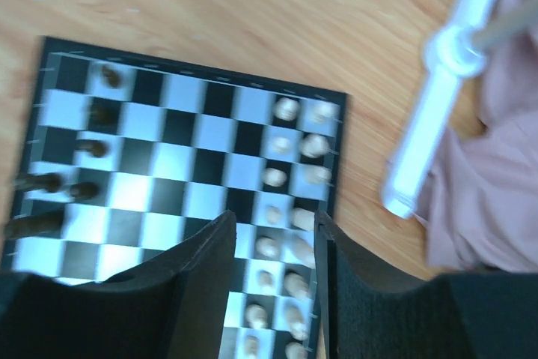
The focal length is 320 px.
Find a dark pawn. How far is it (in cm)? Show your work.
Location: (29, 182)
Opposite edges: (13, 182), (61, 182)
Apparent size = 61 − 13 = 48 px
Physical size ≈ 3.7 cm
Depth = focal length × physical size ÷ apparent size = 320 × 3.7 ÷ 48 = 24.7 cm
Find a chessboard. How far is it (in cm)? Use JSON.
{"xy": [167, 142], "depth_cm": 28.9}
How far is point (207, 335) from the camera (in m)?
0.094
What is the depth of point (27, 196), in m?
0.267
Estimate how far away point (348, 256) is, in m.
0.090
